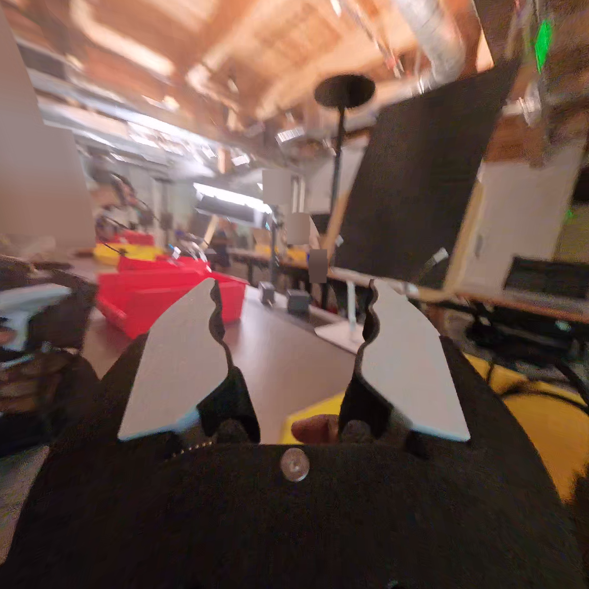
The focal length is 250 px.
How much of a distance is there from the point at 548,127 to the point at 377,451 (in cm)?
661.1

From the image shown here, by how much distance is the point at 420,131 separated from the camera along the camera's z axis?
1.779ft

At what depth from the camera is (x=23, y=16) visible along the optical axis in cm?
313.9

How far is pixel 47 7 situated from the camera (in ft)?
9.961

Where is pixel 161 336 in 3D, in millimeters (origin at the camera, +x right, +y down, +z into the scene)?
(-46, 15, 86)

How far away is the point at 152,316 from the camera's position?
0.493 m

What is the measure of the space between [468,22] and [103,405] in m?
3.831

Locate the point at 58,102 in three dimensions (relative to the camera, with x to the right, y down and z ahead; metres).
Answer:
(-4.414, -3.588, 4.620)

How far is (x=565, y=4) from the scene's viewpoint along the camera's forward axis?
97.72 inches

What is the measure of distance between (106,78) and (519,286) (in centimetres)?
612.7

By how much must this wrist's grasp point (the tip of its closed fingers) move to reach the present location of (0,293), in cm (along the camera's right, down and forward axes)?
(-24.4, 0.7, 6.1)

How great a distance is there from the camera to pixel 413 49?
2919mm

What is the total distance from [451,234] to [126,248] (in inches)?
64.29

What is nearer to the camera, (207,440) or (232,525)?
(232,525)

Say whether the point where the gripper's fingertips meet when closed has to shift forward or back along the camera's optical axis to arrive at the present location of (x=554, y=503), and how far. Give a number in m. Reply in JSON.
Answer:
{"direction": "back", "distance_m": 0.096}

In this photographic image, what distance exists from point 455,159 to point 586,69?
5.188 m

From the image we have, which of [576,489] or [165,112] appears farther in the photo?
[165,112]

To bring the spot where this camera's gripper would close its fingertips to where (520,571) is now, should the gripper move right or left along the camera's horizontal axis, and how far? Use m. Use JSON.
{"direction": "right", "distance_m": 0.035}

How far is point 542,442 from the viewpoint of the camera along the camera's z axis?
0.814 feet

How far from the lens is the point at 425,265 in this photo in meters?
0.477

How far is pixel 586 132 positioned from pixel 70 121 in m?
9.739

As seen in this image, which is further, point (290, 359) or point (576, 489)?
point (290, 359)

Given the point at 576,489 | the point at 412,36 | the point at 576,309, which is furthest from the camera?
the point at 412,36

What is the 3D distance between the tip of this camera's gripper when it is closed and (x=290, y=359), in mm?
369

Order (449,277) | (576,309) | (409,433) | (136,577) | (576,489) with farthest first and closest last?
(576,309) → (449,277) → (576,489) → (409,433) → (136,577)

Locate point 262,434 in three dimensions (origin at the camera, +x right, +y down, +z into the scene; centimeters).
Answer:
(-3.9, 16.7, 29.4)

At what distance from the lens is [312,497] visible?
45 millimetres
